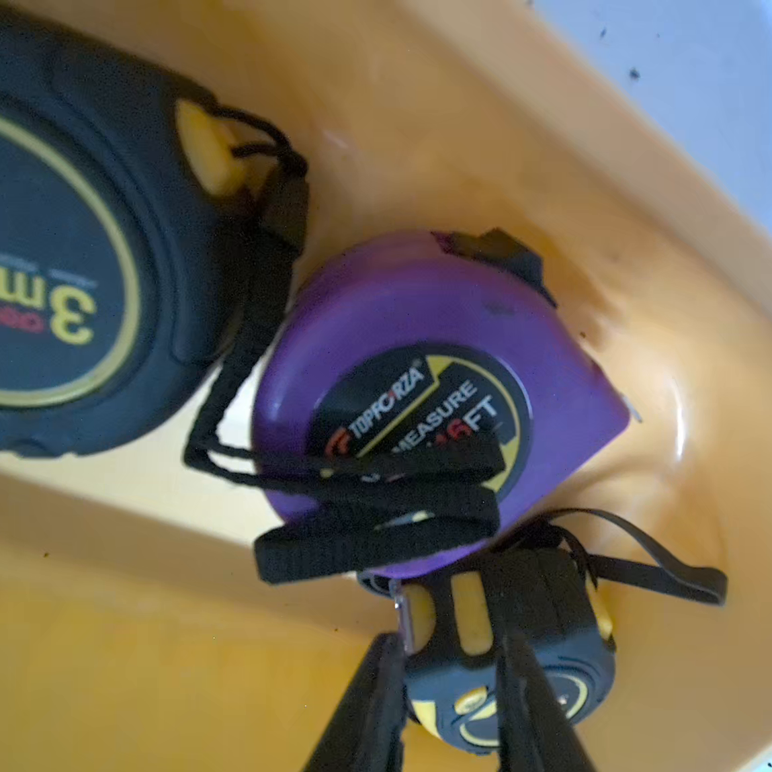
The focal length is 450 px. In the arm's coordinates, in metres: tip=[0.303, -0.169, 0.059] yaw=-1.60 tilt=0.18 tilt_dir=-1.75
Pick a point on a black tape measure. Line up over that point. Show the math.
Black tape measure: pixel (36, 208)
Spot straight below the gripper: (424, 494)
Gap right in the image: about -0.054 m
Gap up in the image: about 0.081 m
Image right, in the arm's axes = (cos(yaw), sin(yaw)) = (cos(-1.60), sin(-1.60)) = (-0.029, -1.000)
Image up, in the arm's axes = (-sin(yaw), cos(yaw)) = (1.000, -0.029)
Move = gap right * image right + gap up * image up = -0.054 * (-0.029, -1.000) + 0.081 * (1.000, -0.029) = (0.083, 0.052) m
Target = tip + move = (0.303, -0.169) + (0.083, 0.052) = (0.386, -0.117) m
Distance to move = sqrt(0.083^2 + 0.052^2) = 0.098 m
Lined up before the move (within 0.02 m)? 0.098 >= 0.02, so no
